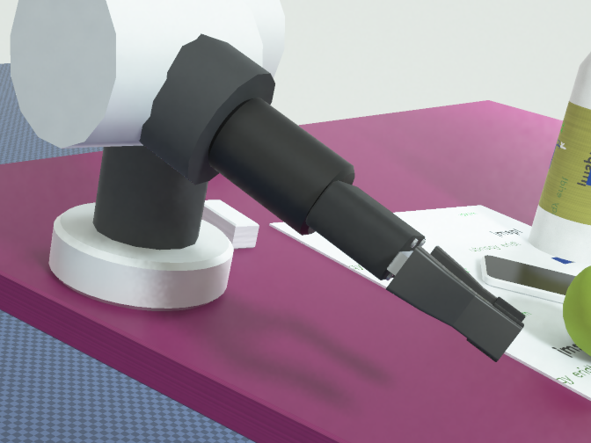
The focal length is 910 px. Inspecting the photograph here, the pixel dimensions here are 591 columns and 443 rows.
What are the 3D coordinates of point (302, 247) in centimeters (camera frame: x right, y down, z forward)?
(0.6, 2.2, 78.5)

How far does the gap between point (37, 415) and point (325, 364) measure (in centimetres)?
173.2

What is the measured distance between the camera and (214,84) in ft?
1.534

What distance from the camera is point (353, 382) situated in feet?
1.834

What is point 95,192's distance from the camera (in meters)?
0.812

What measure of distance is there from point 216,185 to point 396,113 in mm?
712

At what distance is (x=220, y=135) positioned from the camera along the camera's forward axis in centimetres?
47.6

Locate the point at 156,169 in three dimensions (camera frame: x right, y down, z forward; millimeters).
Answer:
(-91, -34, 591)

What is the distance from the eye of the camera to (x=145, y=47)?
0.458 metres

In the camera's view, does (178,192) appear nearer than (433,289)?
No

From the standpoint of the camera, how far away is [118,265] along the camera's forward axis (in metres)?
0.583

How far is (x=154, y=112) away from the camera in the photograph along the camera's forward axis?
475mm

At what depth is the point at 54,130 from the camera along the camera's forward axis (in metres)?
0.485

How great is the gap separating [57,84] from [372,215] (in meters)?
0.181

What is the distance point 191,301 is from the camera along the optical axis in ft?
1.992

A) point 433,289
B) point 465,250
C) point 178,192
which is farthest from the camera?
point 465,250

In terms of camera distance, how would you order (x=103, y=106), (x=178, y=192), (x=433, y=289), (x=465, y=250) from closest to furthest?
1. (x=433, y=289)
2. (x=103, y=106)
3. (x=178, y=192)
4. (x=465, y=250)

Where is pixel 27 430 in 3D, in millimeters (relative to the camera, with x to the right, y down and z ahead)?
(-614, 479, 2080)

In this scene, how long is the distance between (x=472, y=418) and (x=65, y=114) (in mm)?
295

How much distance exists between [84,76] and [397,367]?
27.5 cm

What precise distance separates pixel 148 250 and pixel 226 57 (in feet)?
0.573
